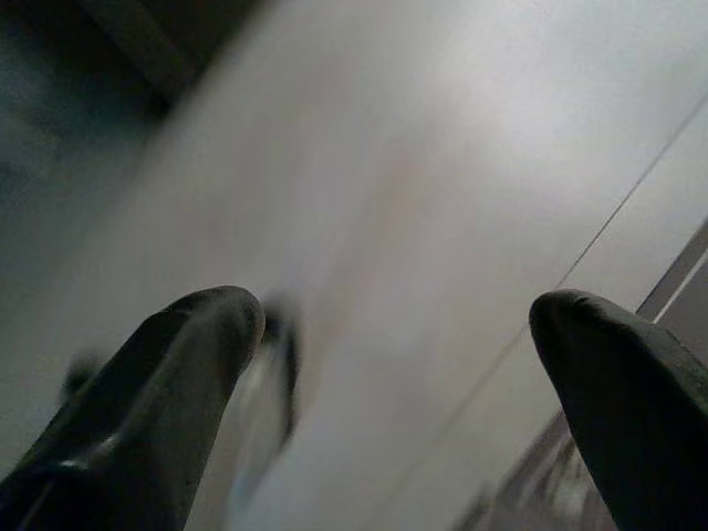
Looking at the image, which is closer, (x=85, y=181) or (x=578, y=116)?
(x=578, y=116)

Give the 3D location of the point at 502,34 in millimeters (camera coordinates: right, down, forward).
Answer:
(202, -307, 606)

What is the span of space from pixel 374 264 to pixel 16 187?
29.05 inches

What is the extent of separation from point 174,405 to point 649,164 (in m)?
0.701

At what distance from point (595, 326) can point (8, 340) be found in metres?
1.055

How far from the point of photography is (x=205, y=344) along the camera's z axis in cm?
7.7

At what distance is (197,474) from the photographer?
0.074 metres

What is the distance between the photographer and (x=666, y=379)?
6.3 cm

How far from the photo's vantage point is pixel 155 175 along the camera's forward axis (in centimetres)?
82.4

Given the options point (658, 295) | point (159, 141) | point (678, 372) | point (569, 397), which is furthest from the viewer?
point (159, 141)

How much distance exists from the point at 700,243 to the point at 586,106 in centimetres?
23.1

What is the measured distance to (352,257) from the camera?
622mm

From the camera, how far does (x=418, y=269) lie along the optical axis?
617 mm

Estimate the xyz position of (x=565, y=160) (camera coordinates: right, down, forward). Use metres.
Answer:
(0.287, -0.135, 0.605)

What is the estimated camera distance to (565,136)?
1.984 ft

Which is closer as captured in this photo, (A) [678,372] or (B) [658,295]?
(A) [678,372]

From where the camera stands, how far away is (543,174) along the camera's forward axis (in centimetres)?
60.6

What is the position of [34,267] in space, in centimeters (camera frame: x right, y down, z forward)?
(-61.7, 1.3, 86.2)

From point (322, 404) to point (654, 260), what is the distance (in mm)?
489

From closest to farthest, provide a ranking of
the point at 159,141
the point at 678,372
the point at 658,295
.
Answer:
the point at 678,372 → the point at 658,295 → the point at 159,141

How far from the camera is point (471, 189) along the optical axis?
0.610 m

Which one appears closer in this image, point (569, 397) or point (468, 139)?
point (569, 397)

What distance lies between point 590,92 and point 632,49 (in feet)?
0.261
